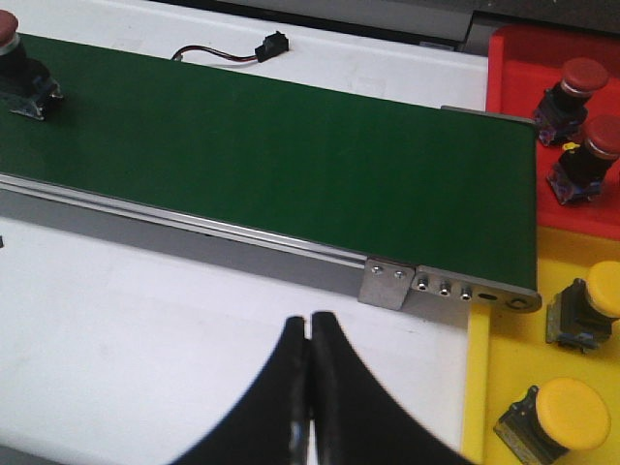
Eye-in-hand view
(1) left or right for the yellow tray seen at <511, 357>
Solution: Right
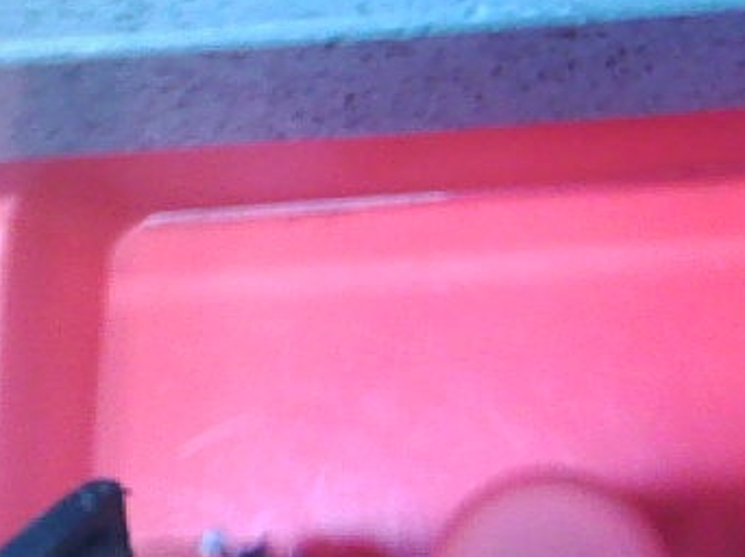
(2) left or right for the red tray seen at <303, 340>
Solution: Left
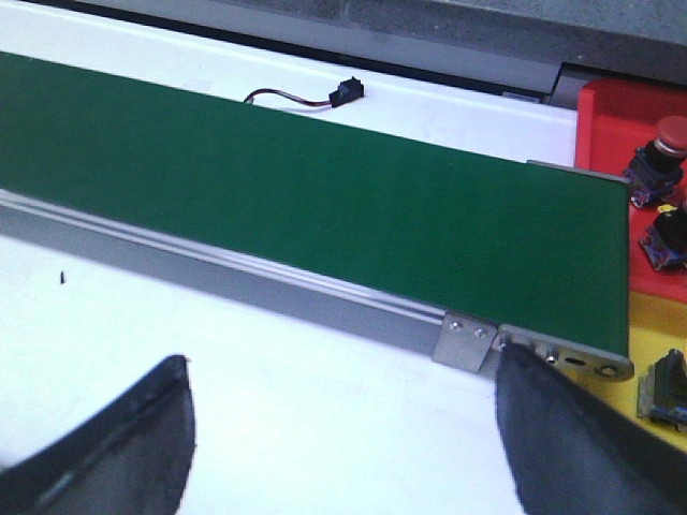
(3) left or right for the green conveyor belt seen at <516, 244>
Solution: Right
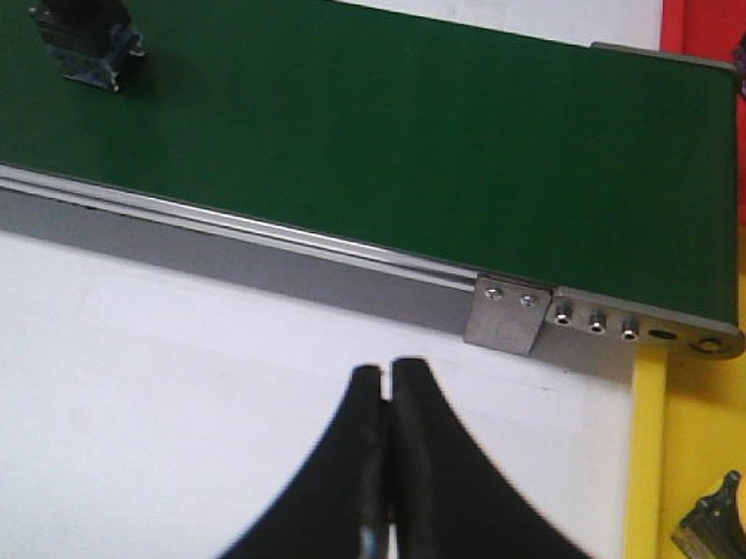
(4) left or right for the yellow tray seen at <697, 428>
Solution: Right
